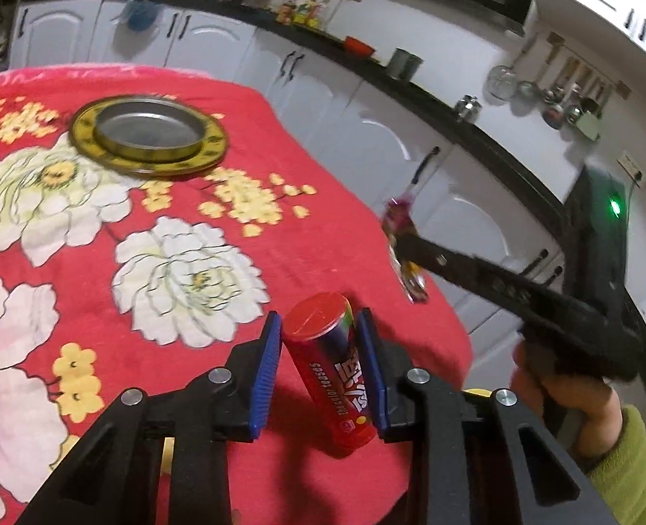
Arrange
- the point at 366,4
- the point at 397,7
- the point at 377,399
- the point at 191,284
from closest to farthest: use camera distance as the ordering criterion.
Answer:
1. the point at 377,399
2. the point at 191,284
3. the point at 397,7
4. the point at 366,4

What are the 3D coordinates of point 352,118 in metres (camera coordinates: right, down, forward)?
(0.101, -0.478, 0.901)

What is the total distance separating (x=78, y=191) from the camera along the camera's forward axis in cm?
17.0

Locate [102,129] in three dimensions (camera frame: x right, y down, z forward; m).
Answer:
(-0.242, -0.144, 0.233)

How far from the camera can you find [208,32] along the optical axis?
1.029m

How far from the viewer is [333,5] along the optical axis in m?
1.371

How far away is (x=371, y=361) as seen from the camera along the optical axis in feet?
0.297

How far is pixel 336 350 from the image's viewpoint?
114 mm

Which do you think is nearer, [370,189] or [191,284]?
[191,284]

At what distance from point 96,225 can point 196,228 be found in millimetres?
84

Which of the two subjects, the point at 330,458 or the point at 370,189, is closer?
the point at 330,458

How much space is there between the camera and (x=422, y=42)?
1127 millimetres

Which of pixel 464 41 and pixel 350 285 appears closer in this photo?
pixel 350 285

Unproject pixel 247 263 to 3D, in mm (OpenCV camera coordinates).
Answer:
(-60, 1, 231)

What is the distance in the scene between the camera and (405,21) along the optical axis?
1149 mm

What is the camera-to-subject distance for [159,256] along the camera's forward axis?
0.188 meters

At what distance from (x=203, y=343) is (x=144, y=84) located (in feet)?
1.430

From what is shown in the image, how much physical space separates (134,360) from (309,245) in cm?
18.8

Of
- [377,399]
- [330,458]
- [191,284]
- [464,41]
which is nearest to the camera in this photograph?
[377,399]

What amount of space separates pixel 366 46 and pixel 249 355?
3.977 feet

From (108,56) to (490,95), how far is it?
172.4 cm

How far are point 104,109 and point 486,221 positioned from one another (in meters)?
0.802

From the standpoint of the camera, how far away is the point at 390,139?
822 mm
